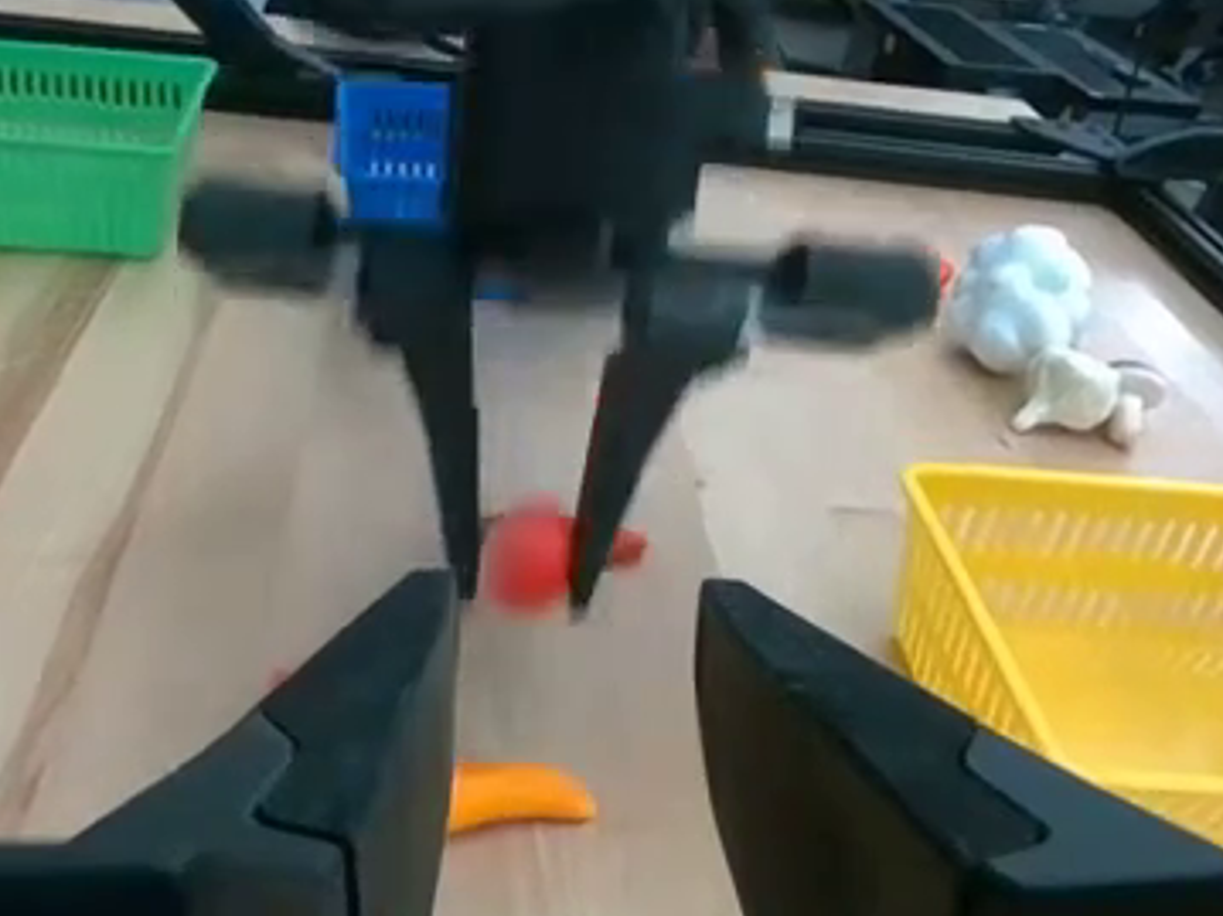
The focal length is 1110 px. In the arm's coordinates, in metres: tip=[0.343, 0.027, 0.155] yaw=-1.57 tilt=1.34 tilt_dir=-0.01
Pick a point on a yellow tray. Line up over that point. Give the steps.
Yellow tray: at (1214, 638)
Where the gripper would land: below the image
Gap right in the image: about 0.231 m
Gap up in the image: about 0.170 m
Image right, in the arm's axes = (cos(yaw), sin(yaw)) = (cos(-1.57), sin(-1.57)) = (0.001, -1.000)
Image up, in the arm's axes = (-sin(yaw), cos(yaw)) = (1.000, 0.001)
Move = gap right * image right + gap up * image up = 0.231 * (0.001, -1.000) + 0.170 * (1.000, 0.001) = (0.170, -0.231) m
New position = tip + move = (0.343, 0.027) + (0.170, -0.231) = (0.513, -0.204) m
Length of the move = sqrt(0.170^2 + (-0.231)^2) = 0.287 m
Lined up before the move (within 0.02 m)? 0.287 >= 0.02, so no
